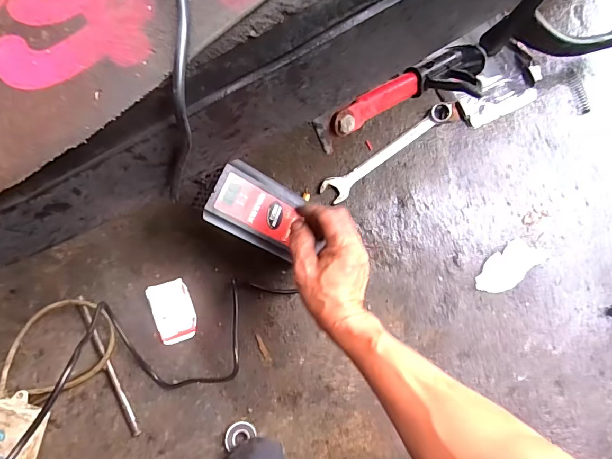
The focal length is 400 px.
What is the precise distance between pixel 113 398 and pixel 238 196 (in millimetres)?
314

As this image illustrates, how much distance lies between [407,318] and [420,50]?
0.381 m

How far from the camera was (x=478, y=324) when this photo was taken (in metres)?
0.572

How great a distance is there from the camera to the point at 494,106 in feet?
2.061

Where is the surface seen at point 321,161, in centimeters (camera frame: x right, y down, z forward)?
(2.3, -10.2, 60.0)

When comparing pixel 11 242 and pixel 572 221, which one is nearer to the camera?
pixel 11 242

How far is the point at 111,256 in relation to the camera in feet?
1.840

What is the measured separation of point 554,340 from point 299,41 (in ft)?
1.866

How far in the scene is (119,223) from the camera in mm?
574

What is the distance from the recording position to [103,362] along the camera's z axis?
507 millimetres

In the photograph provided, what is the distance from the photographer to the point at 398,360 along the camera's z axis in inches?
13.46

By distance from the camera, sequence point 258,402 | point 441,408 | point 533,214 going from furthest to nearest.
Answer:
1. point 533,214
2. point 258,402
3. point 441,408

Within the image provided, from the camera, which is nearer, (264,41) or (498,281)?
(264,41)

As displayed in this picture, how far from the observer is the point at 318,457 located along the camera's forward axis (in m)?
0.535

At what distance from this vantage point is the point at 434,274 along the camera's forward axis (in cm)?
58.2

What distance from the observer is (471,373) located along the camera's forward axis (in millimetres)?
561

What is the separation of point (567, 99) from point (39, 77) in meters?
0.714

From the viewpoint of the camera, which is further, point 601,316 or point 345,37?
point 601,316

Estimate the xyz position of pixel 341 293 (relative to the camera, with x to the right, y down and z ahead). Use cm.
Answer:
(3.5, 6.2, 38.5)

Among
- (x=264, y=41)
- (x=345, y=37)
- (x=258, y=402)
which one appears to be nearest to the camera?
(x=264, y=41)

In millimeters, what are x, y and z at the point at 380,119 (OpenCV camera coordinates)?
(114, -169, 614)

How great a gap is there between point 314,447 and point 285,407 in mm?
65

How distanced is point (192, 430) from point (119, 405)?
99 mm
